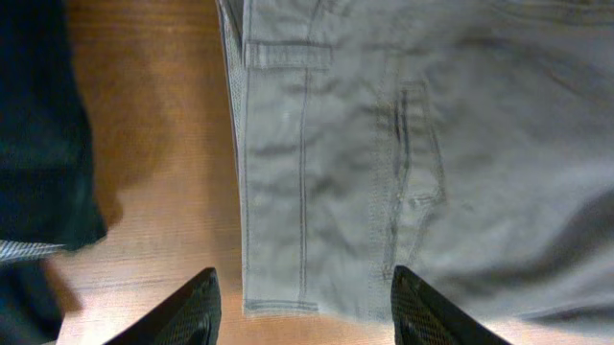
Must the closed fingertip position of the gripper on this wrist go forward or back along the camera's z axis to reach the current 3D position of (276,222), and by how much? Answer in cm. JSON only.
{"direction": "forward", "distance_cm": 11.5}

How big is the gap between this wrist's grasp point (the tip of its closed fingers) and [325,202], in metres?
0.119

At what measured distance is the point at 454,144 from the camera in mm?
215

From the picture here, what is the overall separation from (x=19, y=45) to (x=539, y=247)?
1.136 feet

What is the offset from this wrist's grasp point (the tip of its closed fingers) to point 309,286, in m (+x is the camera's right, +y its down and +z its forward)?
(0.002, 0.046, 0.124)

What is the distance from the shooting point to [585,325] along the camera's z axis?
0.852ft

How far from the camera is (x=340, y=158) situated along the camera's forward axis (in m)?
0.210

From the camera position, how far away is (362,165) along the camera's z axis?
0.211m

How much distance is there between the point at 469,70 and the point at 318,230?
0.488ft

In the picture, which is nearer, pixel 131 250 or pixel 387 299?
pixel 131 250

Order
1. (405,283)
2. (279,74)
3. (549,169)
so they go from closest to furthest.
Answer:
(405,283)
(279,74)
(549,169)

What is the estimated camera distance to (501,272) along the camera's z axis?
0.238 meters

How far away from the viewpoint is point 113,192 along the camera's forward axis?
0.657 ft

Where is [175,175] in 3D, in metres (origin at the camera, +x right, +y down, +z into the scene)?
(-0.086, 0.002, 0.202)

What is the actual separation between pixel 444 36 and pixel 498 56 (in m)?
0.041

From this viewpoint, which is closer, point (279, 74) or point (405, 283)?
point (405, 283)

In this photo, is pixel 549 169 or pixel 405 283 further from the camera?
pixel 549 169

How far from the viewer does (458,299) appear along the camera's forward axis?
9.41 inches

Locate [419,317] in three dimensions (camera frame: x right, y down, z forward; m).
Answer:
(0.026, 0.034, 0.072)

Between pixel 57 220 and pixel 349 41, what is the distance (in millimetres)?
191

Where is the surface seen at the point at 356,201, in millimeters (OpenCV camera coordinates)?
(33, 20, 215)

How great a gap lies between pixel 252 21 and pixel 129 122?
0.098 meters

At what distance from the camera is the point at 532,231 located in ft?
0.766

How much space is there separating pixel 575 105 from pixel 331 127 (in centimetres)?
17.6

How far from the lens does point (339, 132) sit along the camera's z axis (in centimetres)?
20.7

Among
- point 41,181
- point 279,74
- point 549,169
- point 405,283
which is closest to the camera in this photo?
point 405,283

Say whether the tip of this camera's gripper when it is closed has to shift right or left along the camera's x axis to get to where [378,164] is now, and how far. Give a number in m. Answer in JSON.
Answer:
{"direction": "right", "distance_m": 0.049}
